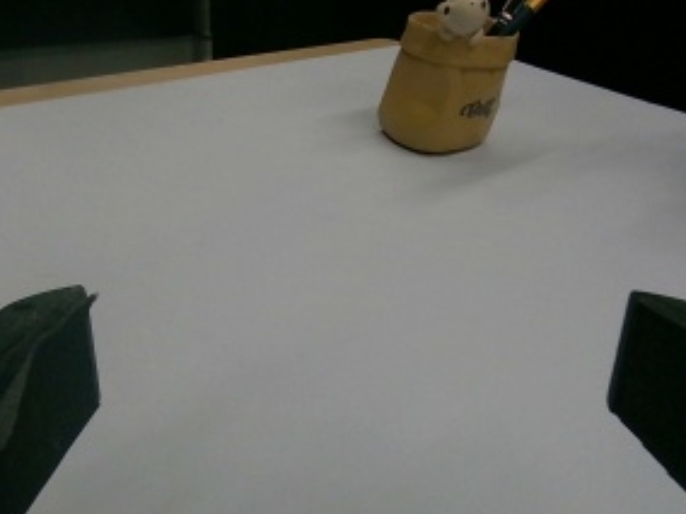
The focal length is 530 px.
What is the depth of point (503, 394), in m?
0.20
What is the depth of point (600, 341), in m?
0.23
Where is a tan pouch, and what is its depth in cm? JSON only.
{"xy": [443, 90], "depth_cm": 33.7}
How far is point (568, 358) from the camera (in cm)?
21.8
